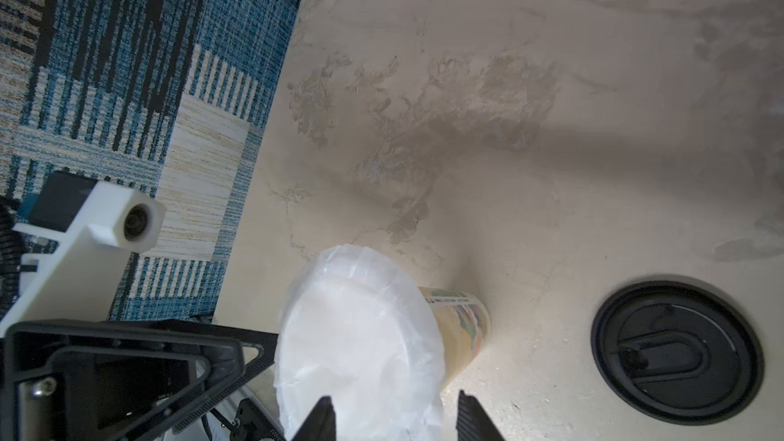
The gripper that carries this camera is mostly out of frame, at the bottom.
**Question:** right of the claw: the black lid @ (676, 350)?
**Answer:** yes

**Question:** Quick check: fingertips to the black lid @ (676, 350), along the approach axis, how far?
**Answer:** about 9.1 centimeters

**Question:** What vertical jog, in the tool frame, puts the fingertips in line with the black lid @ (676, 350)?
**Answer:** down 6.1 centimeters

